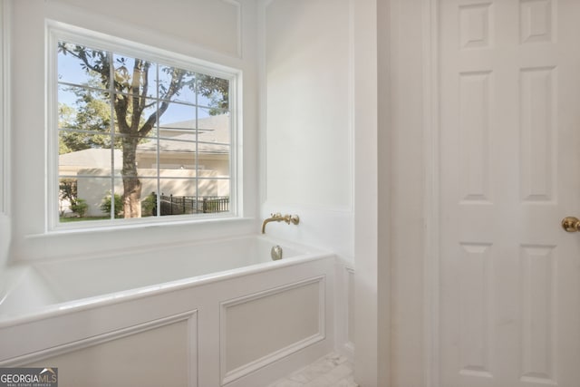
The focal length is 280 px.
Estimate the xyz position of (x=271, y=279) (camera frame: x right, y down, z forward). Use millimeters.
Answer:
(-99, 460, 1501)

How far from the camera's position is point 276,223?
2.36 metres

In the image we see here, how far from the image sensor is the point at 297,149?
2.15m

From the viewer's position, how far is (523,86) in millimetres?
1232

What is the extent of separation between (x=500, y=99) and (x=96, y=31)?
7.77 feet

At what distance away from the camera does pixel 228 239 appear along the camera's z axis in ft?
7.73

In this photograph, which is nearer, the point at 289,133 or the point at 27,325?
the point at 27,325

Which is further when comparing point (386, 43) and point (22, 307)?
point (386, 43)

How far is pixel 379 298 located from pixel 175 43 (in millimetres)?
2241

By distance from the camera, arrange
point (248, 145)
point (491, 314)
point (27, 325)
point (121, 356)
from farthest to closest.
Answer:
point (248, 145)
point (491, 314)
point (121, 356)
point (27, 325)

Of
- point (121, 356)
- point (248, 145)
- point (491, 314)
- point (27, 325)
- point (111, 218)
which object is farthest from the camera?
point (248, 145)

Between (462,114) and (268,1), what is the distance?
6.46 ft

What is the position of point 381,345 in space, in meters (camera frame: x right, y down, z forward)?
(0.46, 0.76, 1.41)

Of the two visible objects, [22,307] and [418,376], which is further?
[418,376]

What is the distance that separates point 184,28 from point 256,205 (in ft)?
5.05

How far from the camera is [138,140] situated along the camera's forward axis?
7.00 ft

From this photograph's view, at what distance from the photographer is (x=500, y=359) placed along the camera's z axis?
1277 mm

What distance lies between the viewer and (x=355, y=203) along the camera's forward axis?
1479 millimetres

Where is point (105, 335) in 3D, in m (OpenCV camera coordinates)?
(-0.68, 0.53, 1.04)

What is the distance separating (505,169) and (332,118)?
98cm

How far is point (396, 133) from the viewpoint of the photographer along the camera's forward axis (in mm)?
1438

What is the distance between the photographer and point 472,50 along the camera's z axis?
130cm

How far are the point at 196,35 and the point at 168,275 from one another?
1.87 meters
